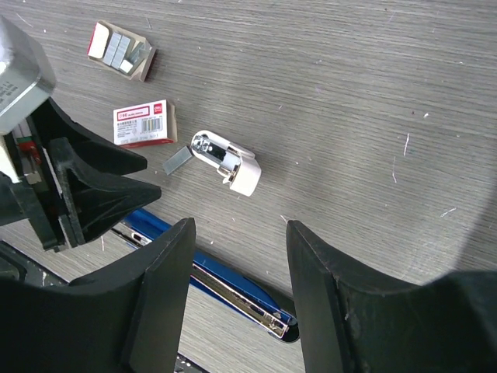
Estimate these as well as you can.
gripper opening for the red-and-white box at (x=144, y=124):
0.040 m
